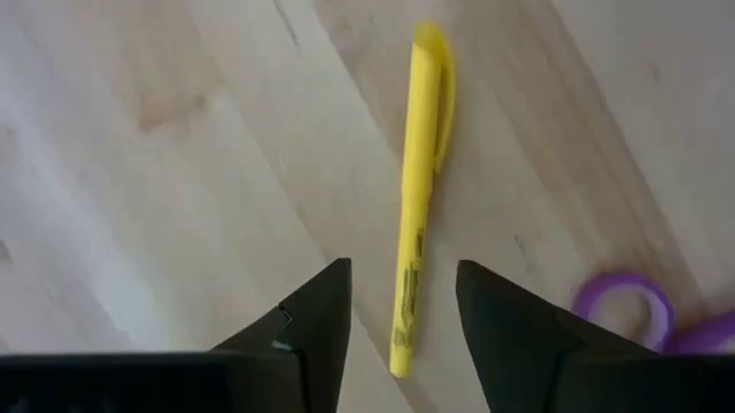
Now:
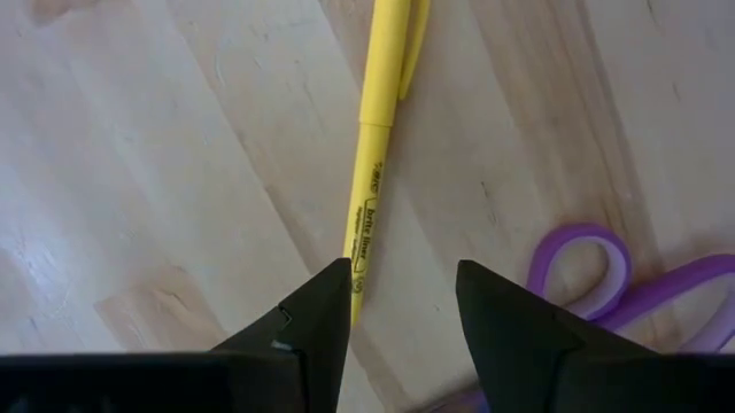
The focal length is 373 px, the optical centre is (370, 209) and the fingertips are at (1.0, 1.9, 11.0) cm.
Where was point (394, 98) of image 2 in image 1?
[431, 170]
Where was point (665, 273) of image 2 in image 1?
[711, 317]
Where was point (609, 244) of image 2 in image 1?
[648, 292]
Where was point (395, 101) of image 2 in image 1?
[432, 173]
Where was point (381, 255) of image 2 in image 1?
[428, 311]
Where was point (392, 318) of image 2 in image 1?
[441, 370]
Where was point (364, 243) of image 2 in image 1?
[411, 300]
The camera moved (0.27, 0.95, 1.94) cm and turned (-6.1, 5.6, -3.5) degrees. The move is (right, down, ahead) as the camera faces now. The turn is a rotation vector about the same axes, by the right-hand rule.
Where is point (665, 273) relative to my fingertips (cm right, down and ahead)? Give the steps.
In image 1: (711, 317)
Lens distortion: small
Corrected for the turn = (711, 317) rotated by (6.1, -5.6, 3.5) degrees = (637, 286)
Disparity in x = 637 − 665 = -28 px
Pixels from centre = 637 − 370 = 267 px
Depth = (focal length × move right − pixels from centre × move ahead) ÷ disparity = (373 × 0.27 − 267 × 1.94) ÷ (-28) = (100.71 − 517.98) ÷ (-28) = -417.27 ÷ (-28) = 14.9 cm
Right of the camera = (x − centre x) × depth ÷ focal length = (665 − 370) × 14.9 ÷ 373 = 11.8 cm
Down from the camera = (y − centre y) × depth ÷ focal length = (273 − 209) × 14.9 ÷ 373 = 2.6 cm
Offset = (right, down, depth) − fingertips = (11.8, 2.6, 14.9) − (1.0, 1.9, 11.0) = (10.8, 0.7, 3.9) cm
Is that point where the fingertips would close? no
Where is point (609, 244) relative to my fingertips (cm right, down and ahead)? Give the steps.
In image 1: (648, 292)
Lens distortion: small
Corrected for the turn = (648, 292) rotated by (6.1, -5.6, 3.5) degrees = (587, 262)
Disparity in x = 587 − 609 = -22 px
Pixels from centre = 587 − 370 = 217 px
Depth = (focal length × move right − pixels from centre × move ahead) ÷ disparity = (373 × 0.27 − 217 × 1.94) ÷ (-22) = (100.71 − 420.98) ÷ (-22) = -320.27 ÷ (-22) = 14.6 cm
Right of the camera = (x − centre x) × depth ÷ focal length = (609 − 370) × 14.6 ÷ 373 = 9.4 cm
Down from the camera = (y − centre y) × depth ÷ focal length = (244 − 209) × 14.6 ÷ 373 = 1.4 cm
Offset = (right, down, depth) − fingertips = (9.4, 1.4, 14.6) − (1.0, 1.9, 11.0) = (8.4, -0.5, 3.6) cm
Is that point where the fingertips would close? no
